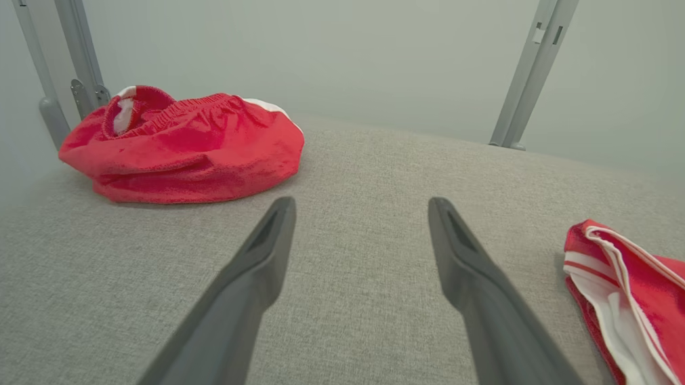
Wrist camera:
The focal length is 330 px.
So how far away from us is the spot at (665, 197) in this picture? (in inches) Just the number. 14.4
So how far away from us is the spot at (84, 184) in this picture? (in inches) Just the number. 12.0
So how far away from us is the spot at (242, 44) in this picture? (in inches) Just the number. 29.0
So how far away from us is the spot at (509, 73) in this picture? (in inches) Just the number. 27.2
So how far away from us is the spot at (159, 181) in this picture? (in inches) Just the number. 10.5
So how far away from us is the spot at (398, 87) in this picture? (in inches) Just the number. 29.1
